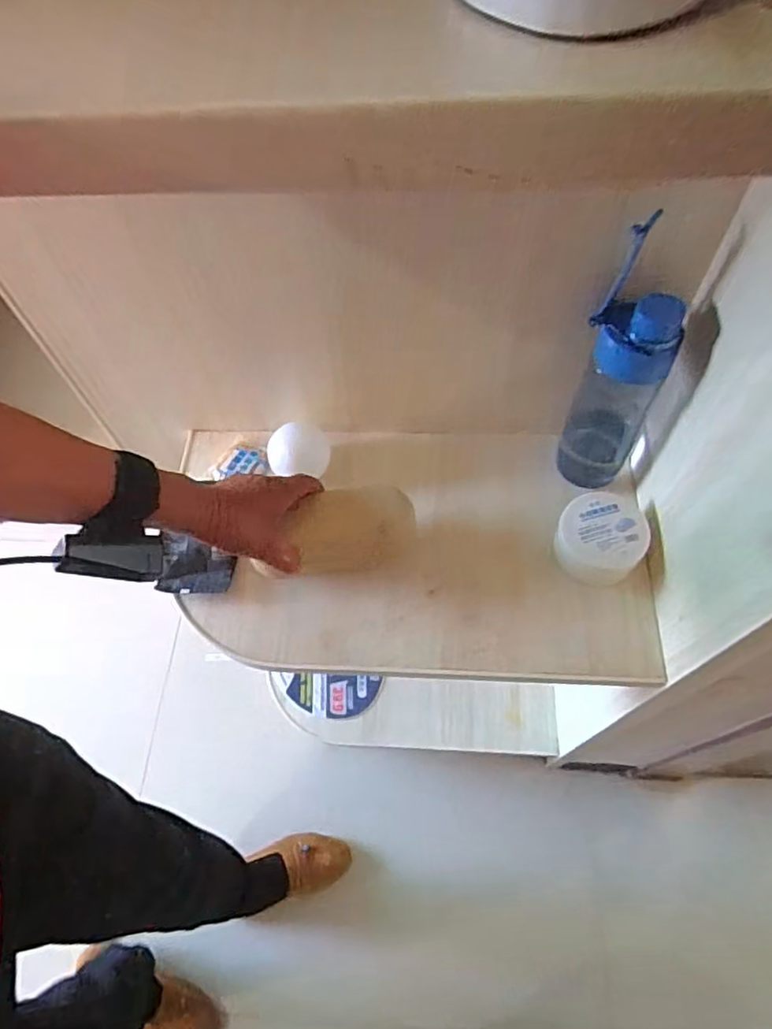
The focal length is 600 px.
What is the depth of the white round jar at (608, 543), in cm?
58.8
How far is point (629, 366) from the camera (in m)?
0.52
